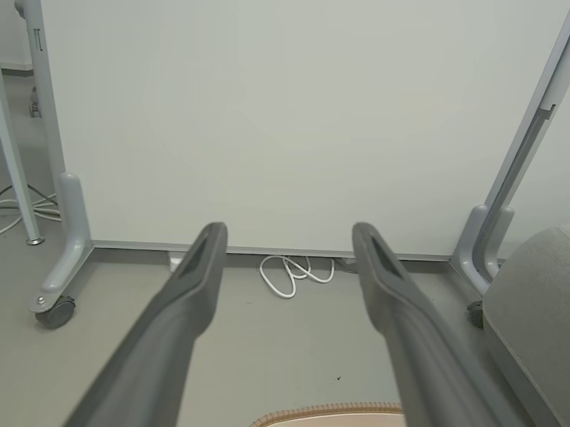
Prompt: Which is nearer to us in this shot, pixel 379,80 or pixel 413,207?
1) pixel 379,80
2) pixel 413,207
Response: 1

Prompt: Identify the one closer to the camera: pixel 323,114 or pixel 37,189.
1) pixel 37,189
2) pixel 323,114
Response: 2

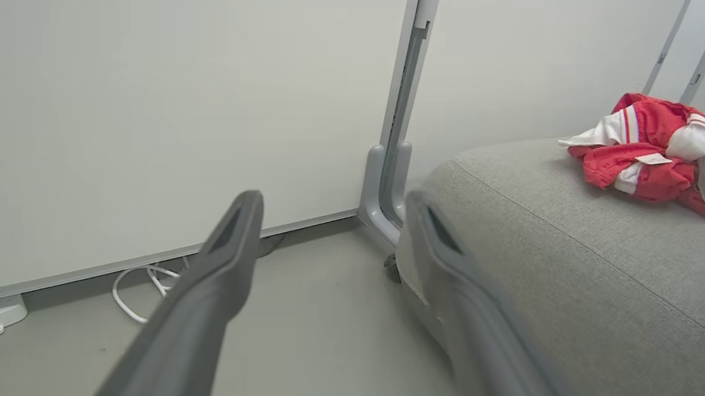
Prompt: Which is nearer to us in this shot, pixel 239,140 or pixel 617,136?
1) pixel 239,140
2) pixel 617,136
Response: 2

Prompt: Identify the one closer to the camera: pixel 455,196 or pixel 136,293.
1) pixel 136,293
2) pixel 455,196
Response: 2

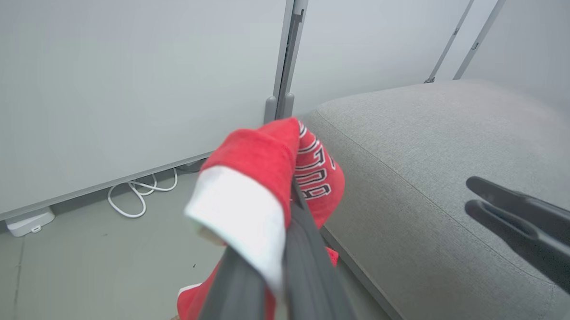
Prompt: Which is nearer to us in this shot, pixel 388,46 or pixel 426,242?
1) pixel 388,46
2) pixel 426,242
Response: 2

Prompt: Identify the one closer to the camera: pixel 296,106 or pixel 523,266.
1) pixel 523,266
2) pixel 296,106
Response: 1

